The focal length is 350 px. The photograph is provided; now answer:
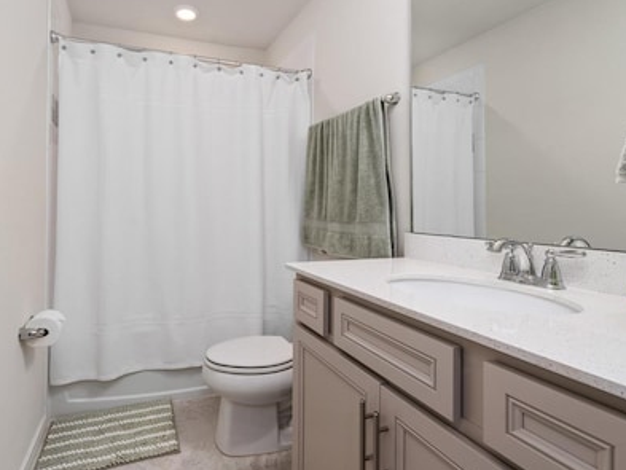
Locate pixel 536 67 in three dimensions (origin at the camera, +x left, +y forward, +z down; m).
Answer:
(-0.59, 1.11, -0.48)

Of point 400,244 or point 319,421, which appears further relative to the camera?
point 400,244

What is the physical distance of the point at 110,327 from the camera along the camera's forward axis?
1650mm

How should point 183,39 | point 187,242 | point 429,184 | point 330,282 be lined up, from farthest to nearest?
point 183,39 > point 187,242 > point 429,184 > point 330,282

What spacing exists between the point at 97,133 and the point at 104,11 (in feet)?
3.16

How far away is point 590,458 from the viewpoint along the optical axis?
552 millimetres

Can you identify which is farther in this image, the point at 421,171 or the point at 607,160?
the point at 421,171

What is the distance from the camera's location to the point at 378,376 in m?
0.89

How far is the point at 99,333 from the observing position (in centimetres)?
163

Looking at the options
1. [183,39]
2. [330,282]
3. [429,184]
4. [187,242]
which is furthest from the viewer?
[183,39]

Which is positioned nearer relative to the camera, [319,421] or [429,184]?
[319,421]

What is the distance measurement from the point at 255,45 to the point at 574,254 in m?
2.34

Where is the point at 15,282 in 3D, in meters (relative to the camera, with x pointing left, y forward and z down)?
(1.02, 1.03, 0.17)

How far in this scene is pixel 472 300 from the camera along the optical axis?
1.12 meters

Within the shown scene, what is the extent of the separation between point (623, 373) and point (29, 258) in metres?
1.62

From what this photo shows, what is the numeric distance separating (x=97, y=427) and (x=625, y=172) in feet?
6.55

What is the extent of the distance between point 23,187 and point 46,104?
525mm

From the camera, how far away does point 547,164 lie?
44.2 inches

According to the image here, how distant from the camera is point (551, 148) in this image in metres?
1.10

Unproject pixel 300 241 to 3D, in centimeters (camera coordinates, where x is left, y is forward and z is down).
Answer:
(11, 211, 3)

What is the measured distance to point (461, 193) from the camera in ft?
4.44

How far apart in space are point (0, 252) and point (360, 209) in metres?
1.32

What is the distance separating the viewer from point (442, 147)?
140cm
